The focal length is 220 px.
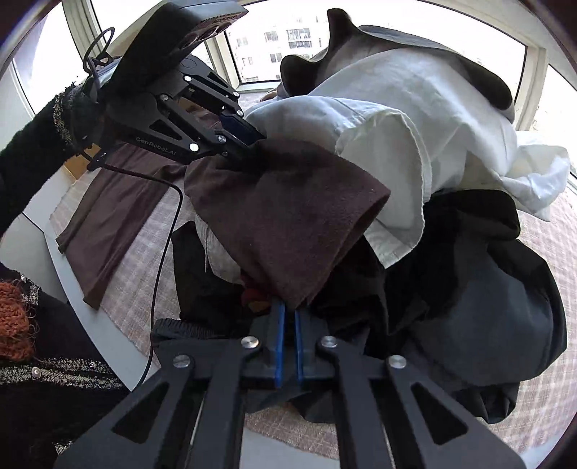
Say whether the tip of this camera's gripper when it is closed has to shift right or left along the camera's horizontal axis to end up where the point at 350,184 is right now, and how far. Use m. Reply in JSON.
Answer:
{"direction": "right", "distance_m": 0.030}

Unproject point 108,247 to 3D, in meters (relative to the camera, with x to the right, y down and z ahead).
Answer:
(-0.377, 0.012, 0.352)

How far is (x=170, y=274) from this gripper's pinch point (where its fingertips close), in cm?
25.4

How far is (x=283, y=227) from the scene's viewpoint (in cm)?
11.8

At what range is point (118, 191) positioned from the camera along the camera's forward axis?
0.436 metres

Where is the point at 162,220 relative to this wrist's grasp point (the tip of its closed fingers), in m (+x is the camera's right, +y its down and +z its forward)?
(-0.245, -0.076, 0.252)

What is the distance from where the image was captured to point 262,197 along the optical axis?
133 millimetres

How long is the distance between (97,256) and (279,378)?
0.484 m

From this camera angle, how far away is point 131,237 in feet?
1.234

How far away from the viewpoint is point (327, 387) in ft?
0.212

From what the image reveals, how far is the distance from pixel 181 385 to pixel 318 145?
0.128 m

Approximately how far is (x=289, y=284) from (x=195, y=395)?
0.223ft

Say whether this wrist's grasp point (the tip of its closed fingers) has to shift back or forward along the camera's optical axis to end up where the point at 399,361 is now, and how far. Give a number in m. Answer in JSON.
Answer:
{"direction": "back", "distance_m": 0.068}

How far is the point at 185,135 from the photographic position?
4.33 inches

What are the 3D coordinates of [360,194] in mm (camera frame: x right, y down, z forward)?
(34, -22, 100)

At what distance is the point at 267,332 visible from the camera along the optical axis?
83mm

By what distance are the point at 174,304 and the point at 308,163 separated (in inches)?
10.43

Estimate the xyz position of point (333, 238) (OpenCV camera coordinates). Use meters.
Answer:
(0.021, -0.001, 0.102)

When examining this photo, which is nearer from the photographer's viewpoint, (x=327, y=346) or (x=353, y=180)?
(x=327, y=346)

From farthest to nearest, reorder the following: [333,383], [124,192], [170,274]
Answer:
[124,192]
[170,274]
[333,383]

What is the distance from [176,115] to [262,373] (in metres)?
0.140

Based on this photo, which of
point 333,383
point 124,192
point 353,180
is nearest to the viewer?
point 333,383

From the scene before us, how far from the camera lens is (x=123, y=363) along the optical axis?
0.229 m

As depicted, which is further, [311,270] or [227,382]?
[311,270]

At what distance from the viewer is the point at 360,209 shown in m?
0.098

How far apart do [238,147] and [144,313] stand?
0.954 ft
